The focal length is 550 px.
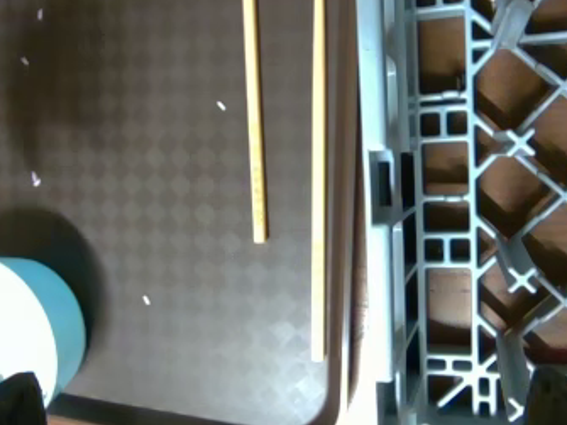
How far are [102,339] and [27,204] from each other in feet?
0.361

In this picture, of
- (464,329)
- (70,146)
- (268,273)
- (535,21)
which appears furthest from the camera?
(70,146)

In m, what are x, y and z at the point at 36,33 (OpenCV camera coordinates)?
(-0.168, -0.122, 0.374)

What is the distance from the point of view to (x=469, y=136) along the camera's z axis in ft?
0.929

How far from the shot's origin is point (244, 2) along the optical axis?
32.4 cm

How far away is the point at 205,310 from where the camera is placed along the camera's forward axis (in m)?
0.356

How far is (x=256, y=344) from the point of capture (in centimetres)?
34.7

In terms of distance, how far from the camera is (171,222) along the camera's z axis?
0.357 meters

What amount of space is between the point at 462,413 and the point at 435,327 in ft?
0.159

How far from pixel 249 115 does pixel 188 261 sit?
102 mm

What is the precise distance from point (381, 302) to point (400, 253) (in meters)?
0.034

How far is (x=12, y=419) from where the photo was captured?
0.264ft

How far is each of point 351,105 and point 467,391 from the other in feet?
0.565

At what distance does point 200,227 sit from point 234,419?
12.7cm

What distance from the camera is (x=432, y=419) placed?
299 millimetres

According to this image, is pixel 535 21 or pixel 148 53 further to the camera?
pixel 148 53

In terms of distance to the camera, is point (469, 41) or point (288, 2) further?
point (288, 2)

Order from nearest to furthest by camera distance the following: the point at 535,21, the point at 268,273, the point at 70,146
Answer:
1. the point at 535,21
2. the point at 268,273
3. the point at 70,146

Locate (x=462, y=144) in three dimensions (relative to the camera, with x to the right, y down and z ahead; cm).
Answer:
(9.6, -3.6, 29.3)

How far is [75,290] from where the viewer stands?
38.7 centimetres

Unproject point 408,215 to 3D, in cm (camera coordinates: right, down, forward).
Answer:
(6.7, 0.2, 29.1)

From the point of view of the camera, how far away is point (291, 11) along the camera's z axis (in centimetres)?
31.7
